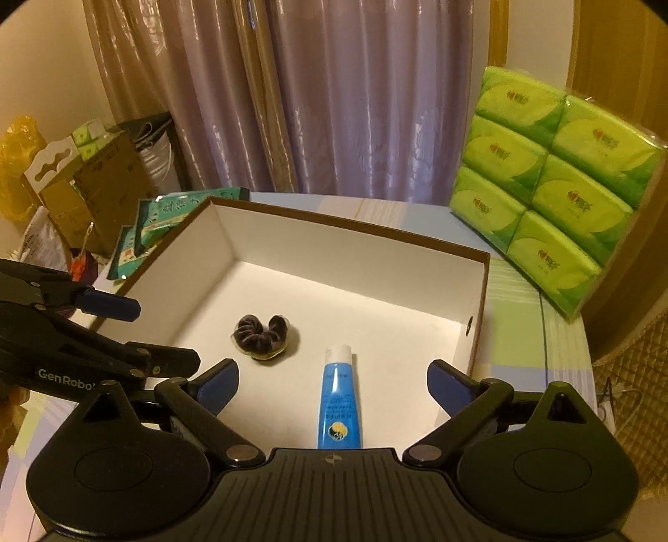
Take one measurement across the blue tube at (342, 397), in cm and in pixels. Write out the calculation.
Actual size: about 3.6 cm
Endpoints: (320, 397), (357, 397)
Size in pixels = 357 - 320 = 37 px
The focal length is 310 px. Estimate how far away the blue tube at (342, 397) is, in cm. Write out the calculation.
Depth = focal length * actual size / size in pixels = 310 * 3.6 / 37 = 30.2 cm
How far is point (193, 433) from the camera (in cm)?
6.3
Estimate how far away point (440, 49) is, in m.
0.837
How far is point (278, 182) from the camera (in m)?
1.436
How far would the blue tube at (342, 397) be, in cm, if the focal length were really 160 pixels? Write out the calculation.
Depth = focal length * actual size / size in pixels = 160 * 3.6 / 37 = 15.6 cm
